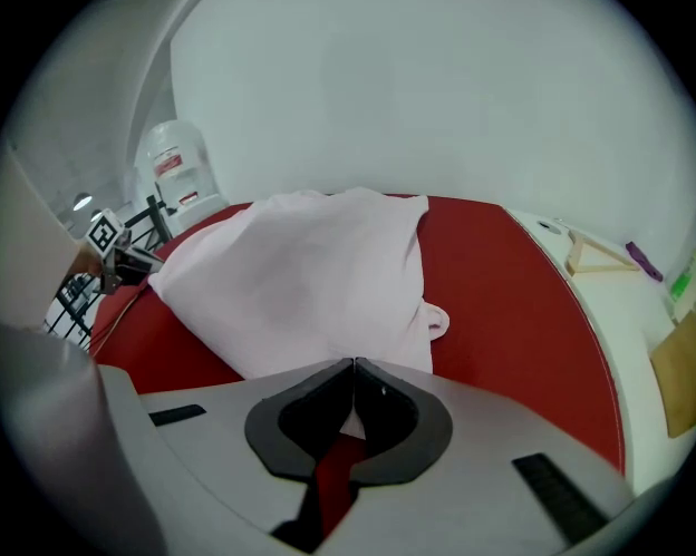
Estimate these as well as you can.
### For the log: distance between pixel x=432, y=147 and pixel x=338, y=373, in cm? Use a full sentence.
The Euclidean distance from pixel x=432, y=147 to pixel x=338, y=373 measures 53 centimetres.

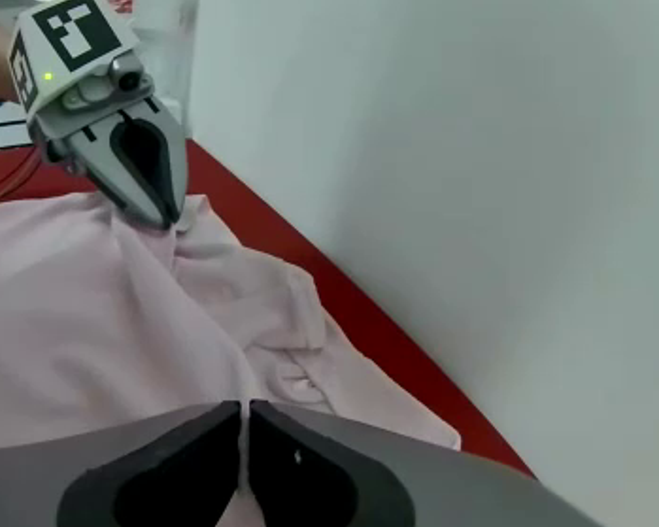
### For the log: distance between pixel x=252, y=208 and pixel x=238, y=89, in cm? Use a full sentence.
The Euclidean distance from pixel x=252, y=208 to pixel x=238, y=89 measures 23 centimetres.

